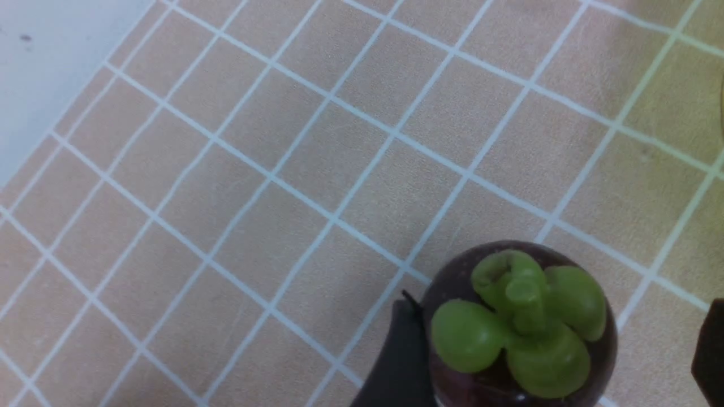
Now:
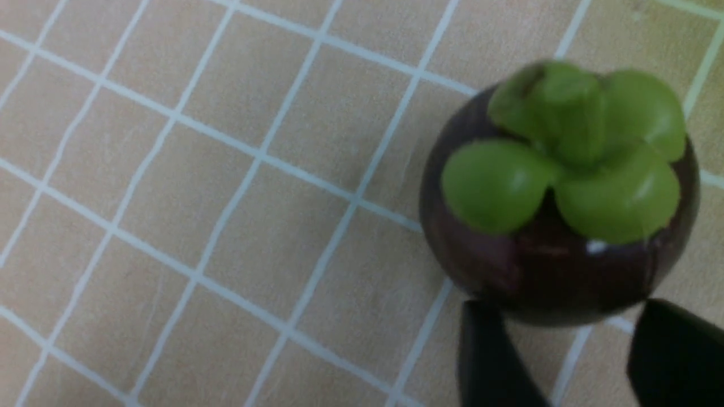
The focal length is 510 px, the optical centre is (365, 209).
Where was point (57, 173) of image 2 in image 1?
[168, 208]
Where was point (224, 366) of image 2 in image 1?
[283, 384]
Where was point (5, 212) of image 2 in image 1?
[121, 232]
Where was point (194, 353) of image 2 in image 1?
[260, 369]
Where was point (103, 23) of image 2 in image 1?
[221, 94]
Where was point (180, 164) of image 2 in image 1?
[268, 216]
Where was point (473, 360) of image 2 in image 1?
on the gripper
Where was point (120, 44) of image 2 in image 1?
[232, 113]
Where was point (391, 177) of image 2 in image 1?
[436, 253]
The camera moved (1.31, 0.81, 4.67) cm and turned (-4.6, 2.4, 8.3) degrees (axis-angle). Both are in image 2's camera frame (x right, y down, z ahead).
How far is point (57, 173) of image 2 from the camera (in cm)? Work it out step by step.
Same point in image 1: (168, 208)
Lens distortion: small
With the camera's turn undone = (168, 208) rotated by (4.6, -2.4, -8.3) degrees = (142, 197)
Disparity in x = 142 − 57 = 85 px
Pixels from centre = 142 − 365 = -223 px
Depth = (focal length × move right − pixels from centre × move ahead) / disparity = (510 × 1.31 − (-223) × 4.67) / 85 = (668.1 − (-1041.41)) / 85 = 1709.51 / 85 = 20.1 cm
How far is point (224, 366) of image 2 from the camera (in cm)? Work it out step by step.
Same point in image 1: (283, 384)
Lens distortion: small
With the camera's turn undone = (283, 384) rotated by (4.6, -2.4, -8.3) degrees = (286, 352)
Disparity in x = 286 − 224 = 62 px
Pixels from centre = 286 − 365 = -79 px
Depth = (focal length × move right − pixels from centre × move ahead) / disparity = (510 × 1.31 − (-79) × 4.67) / 62 = (668.1 − (-368.93)) / 62 = 1037.03 / 62 = 16.7 cm
